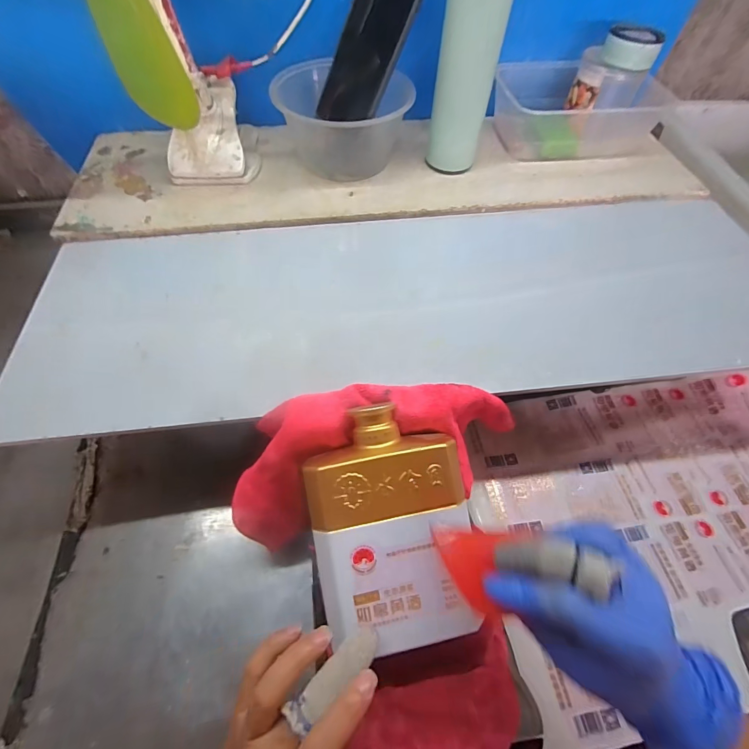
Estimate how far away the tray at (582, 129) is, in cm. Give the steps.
Edges: (493, 106), (675, 101)
True size ≈ 25.3 cm
Size in pixels = √((675 − 493)² + (106 − 101)²) = 182 px
Focal length ≈ 370 px
Distance from the camera = focal length × true size / size in pixels = 370 × 25.3 / 182 = 51.4 cm
